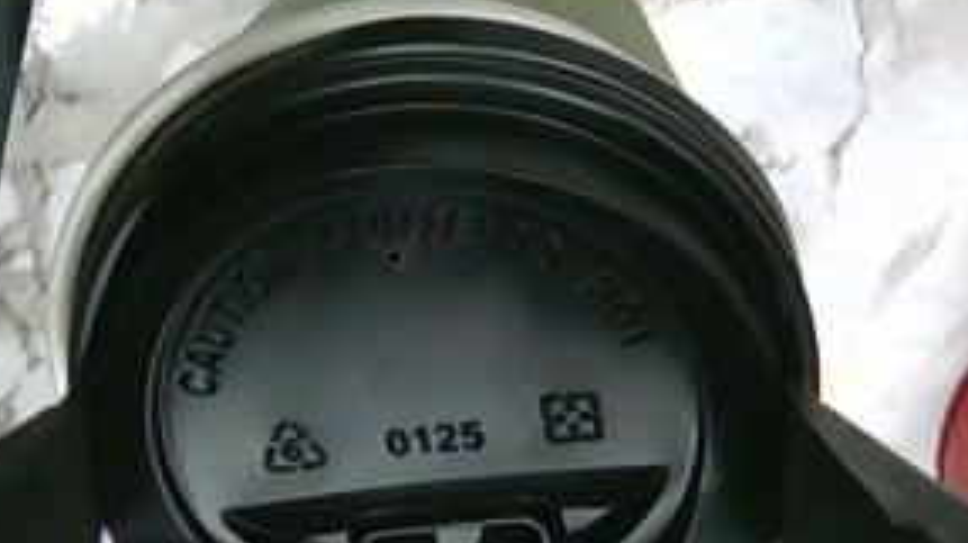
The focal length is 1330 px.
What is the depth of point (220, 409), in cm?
14.3
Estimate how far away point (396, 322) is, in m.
0.139
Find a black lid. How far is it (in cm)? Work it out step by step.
Location: (443, 315)
Endpoints: (75, 387), (777, 387)
Span in pixels = 777 - 75 = 702 px
Actual span ~ 7.5 cm
Distance from the camera = focal length * actual span / span in pixels = 1330 * 7.5 / 702 = 14.2 cm
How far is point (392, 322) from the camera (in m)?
0.139
